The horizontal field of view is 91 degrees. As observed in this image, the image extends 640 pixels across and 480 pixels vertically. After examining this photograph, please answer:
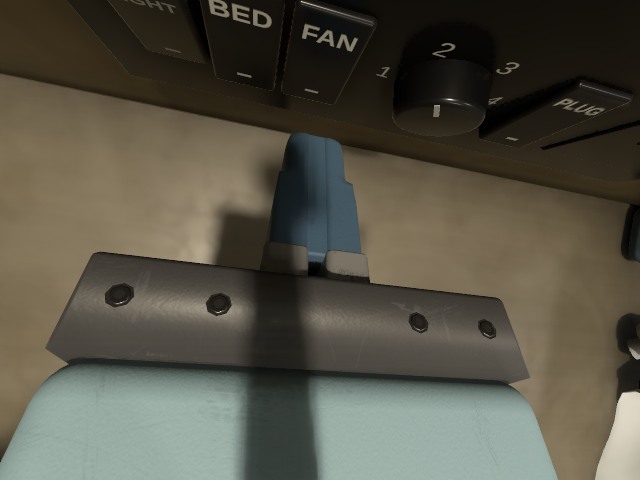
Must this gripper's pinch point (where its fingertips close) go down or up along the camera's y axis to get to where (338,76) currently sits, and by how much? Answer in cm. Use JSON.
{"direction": "up", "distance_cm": 2.7}

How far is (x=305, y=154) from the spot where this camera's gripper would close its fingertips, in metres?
0.024

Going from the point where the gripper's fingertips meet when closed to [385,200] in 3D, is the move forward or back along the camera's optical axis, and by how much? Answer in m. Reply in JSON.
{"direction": "forward", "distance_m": 0.099}

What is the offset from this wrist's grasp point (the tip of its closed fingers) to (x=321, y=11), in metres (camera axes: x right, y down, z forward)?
(0.006, -0.030, -0.050)

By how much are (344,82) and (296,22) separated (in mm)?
28

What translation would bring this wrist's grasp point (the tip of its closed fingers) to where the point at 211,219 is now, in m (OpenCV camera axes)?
(-0.065, 0.014, 0.076)

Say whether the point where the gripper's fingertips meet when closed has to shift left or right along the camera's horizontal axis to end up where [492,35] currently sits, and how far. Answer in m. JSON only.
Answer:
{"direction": "right", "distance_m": 0.050}

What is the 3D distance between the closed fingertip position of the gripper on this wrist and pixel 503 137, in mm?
84

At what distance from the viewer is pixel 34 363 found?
189 millimetres

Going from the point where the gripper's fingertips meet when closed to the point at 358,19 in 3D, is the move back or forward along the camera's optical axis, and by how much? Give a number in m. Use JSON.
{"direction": "back", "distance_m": 0.049}

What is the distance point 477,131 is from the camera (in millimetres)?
144

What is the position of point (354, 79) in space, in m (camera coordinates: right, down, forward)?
(0.012, -0.058, 0.113)

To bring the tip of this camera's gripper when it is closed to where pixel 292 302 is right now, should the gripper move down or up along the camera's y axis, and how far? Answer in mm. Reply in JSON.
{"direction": "down", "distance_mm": 40}

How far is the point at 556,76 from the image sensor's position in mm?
94

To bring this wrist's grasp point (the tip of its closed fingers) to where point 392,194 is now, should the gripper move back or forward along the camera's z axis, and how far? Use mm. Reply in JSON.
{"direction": "forward", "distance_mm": 100}

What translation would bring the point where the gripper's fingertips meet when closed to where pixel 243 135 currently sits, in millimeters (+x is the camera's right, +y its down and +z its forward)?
(-45, -41, 78)

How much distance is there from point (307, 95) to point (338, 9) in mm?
40

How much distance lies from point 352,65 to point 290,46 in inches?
0.77

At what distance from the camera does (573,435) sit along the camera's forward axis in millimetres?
271

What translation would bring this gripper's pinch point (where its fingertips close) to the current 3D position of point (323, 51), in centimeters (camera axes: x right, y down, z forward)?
(0.7, -2.8, -3.6)
